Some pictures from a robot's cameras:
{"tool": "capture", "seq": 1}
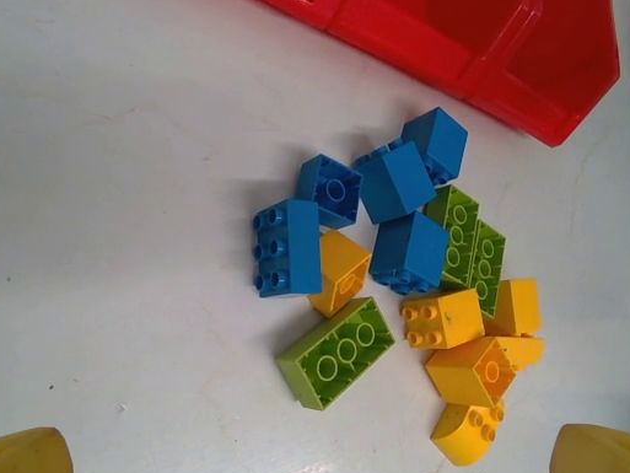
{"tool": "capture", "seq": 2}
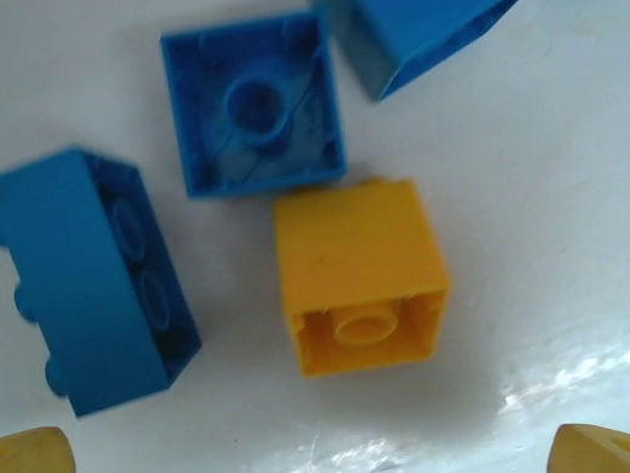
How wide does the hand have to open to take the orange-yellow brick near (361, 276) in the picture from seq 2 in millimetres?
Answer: My estimate is 31 mm.
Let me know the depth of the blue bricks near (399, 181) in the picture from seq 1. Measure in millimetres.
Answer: 288 mm or so.
